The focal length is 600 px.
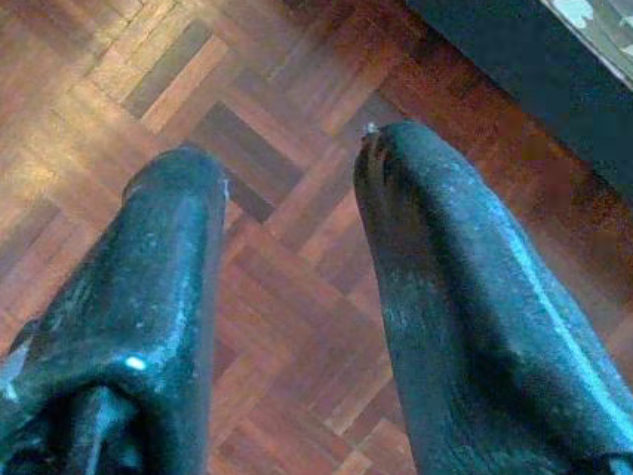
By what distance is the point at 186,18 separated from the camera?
64.9 cm

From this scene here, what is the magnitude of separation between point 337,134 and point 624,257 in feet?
1.31

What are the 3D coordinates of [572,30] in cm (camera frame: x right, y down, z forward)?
(20.6, -16.6, 48.7)

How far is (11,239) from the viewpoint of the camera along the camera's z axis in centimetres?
63.6

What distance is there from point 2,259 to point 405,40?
515mm

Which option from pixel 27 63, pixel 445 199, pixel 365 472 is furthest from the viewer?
pixel 365 472

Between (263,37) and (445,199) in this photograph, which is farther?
(263,37)

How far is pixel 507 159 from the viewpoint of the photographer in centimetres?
72.3

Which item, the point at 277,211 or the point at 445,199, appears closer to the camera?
the point at 445,199

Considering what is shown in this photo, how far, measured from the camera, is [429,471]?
0.07m

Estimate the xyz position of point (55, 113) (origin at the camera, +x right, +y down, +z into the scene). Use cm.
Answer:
(-28.7, -13.5, 63.5)

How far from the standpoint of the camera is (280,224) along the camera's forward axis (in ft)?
2.28

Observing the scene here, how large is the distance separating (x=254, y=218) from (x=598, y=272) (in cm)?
43.7

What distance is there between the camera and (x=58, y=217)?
64.3 cm

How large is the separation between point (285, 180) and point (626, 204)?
427 mm

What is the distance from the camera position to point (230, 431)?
2.333ft

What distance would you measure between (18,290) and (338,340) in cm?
36.9

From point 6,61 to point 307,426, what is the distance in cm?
53.8

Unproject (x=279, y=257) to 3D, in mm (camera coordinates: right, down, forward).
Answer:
(-45, 24, 699)

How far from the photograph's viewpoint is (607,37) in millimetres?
476

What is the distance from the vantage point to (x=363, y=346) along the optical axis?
0.72 m

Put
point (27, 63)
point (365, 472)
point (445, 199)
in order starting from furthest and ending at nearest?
point (365, 472)
point (27, 63)
point (445, 199)

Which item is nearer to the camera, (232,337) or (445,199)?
(445,199)
